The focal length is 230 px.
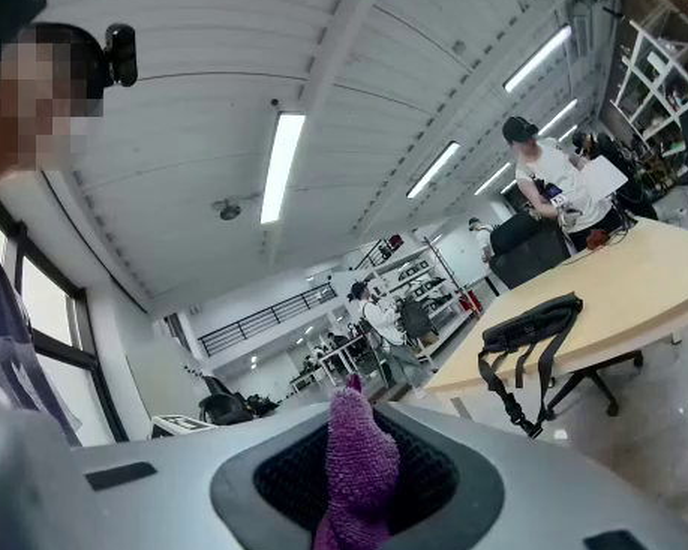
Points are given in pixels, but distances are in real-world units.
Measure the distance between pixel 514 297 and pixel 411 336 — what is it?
1761mm

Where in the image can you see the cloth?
(351, 511)

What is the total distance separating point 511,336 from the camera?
0.573 metres

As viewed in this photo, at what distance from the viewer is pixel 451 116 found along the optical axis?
2492 mm

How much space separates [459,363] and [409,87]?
278.4 centimetres

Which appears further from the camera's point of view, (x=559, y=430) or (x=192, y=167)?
(x=192, y=167)

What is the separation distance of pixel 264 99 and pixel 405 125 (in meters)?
1.855

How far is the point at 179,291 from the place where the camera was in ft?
9.175

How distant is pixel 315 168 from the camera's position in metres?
2.625

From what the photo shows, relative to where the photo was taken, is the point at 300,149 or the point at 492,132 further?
the point at 492,132

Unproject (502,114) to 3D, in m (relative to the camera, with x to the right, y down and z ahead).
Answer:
(2.846, -3.076, 3.172)

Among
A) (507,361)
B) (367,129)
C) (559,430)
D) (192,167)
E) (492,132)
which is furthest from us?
(492,132)

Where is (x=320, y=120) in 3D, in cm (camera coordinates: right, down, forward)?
(-26.1, -154.4, 206.0)

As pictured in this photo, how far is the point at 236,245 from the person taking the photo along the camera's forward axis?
117.59 inches

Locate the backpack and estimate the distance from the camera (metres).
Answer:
[532,324], 0.510 metres

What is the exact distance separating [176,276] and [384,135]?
10.704 ft

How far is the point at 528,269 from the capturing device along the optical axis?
1.193 metres

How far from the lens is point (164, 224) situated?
2004 millimetres

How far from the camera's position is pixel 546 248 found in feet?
3.590
